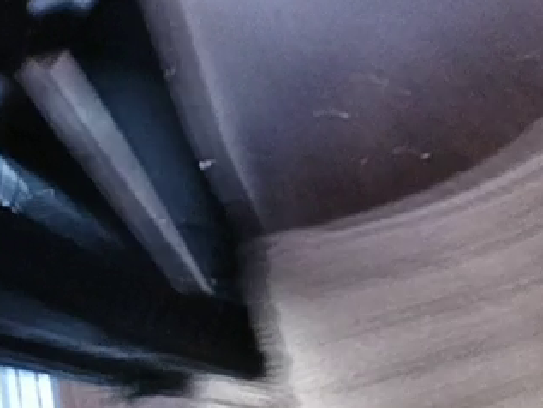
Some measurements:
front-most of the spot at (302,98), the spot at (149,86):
spot at (149,86)
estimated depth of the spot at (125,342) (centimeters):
6.9
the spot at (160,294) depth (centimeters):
7.6
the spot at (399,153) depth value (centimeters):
9.0
